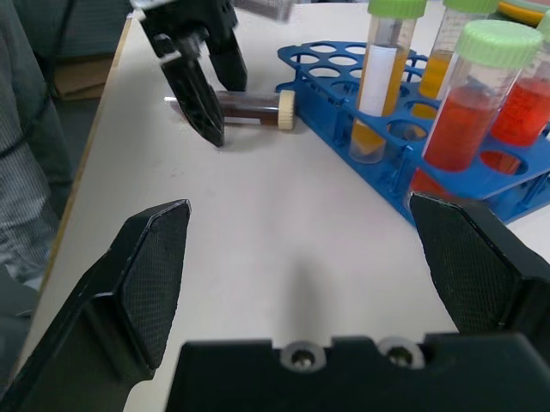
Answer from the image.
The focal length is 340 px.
the spot at (152, 147) distance from viewpoint: 28.2 centimetres.
the spot at (193, 188) z-depth: 24.4 centimetres.
the spot at (314, 294) ↔ the spot at (133, 312) distance: 13.1 centimetres.
sensor-to-spot at (520, 348) distance: 4.6 centimetres.
extra camera distance the spot at (296, 174) compared to the spot at (164, 280): 17.9 centimetres.
